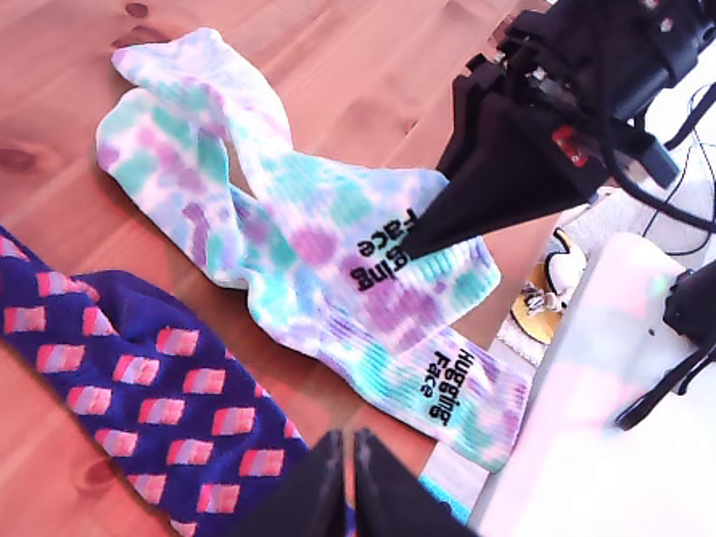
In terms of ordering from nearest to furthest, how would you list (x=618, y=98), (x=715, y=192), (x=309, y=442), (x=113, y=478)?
(x=618, y=98) < (x=113, y=478) < (x=309, y=442) < (x=715, y=192)

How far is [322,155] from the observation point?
19.88 inches

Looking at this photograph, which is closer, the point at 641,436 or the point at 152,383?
the point at 152,383

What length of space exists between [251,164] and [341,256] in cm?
7.1

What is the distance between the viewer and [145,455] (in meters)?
0.355

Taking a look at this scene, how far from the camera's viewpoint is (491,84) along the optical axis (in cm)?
33.6

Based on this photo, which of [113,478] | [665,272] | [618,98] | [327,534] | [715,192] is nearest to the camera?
[327,534]

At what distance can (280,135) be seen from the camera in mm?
416

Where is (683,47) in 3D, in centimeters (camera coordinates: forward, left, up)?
(29.3, -12.6, 8.6)

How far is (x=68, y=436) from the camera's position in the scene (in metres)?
0.354

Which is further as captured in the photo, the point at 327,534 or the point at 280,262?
the point at 280,262

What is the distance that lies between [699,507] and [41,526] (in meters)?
0.394

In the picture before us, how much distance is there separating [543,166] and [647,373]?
268 mm

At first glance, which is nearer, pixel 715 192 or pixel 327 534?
pixel 327 534

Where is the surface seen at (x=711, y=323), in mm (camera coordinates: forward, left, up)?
(513, -243, -38)

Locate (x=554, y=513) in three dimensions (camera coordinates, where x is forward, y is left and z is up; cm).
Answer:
(43.3, -11.6, -14.5)

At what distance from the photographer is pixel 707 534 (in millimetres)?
466

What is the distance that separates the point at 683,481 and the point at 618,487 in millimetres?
53

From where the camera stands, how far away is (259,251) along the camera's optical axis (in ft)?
1.410

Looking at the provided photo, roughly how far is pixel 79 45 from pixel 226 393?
0.815 ft

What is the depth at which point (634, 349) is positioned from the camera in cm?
52.1

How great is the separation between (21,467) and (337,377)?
6.94 inches

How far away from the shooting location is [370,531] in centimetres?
10.2
